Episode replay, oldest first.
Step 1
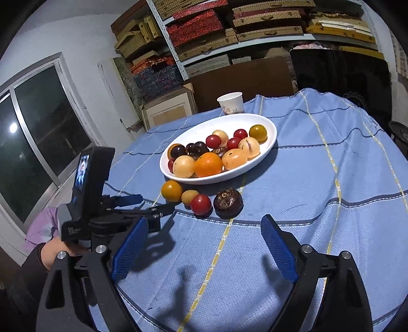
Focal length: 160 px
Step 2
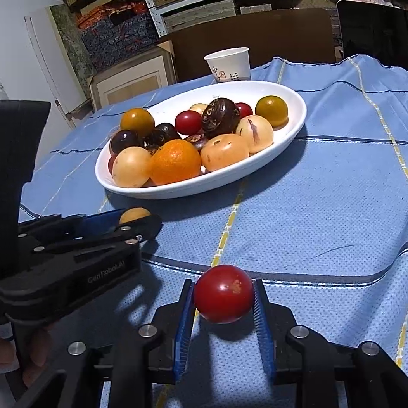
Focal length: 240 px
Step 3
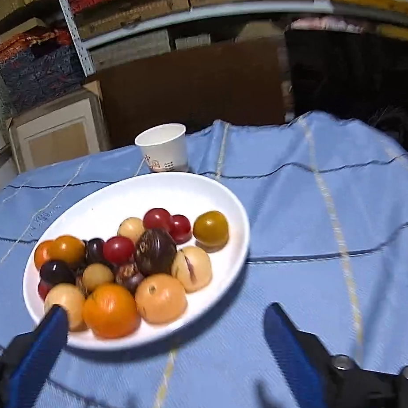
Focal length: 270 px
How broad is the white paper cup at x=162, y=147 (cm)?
6.2 centimeters

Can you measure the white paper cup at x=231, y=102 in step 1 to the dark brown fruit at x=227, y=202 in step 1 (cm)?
It's about 28.8 centimeters.

